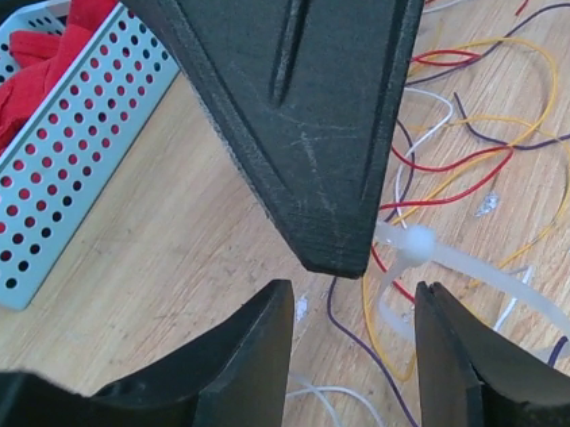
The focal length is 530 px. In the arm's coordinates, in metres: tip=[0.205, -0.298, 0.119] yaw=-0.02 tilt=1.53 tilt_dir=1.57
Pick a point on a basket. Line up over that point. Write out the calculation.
Basket: at (8, 234)
Spot straight below the gripper: (443, 419)
Offset right in the image ≈ -0.295 m
Offset up in the image ≈ 0.155 m
Image right, in the arm's axes = (cos(yaw), sin(yaw)) = (cos(-0.02), sin(-0.02)) = (1.000, -0.020)
Image up, in the arm's axes = (-sin(yaw), cos(yaw)) = (0.020, 1.000)
Move = offset right × image right + offset up × image up = -0.295 × (1.000, -0.020) + 0.155 × (0.020, 1.000) = (-0.292, 0.161) m
Target = tip + move = (0.205, -0.298) + (-0.292, 0.161) = (-0.087, -0.137) m
Distance to move = √((-0.292)² + 0.161²) = 0.333 m
Already lined up (within 0.02 m)? 0.333 ≥ 0.02, so no
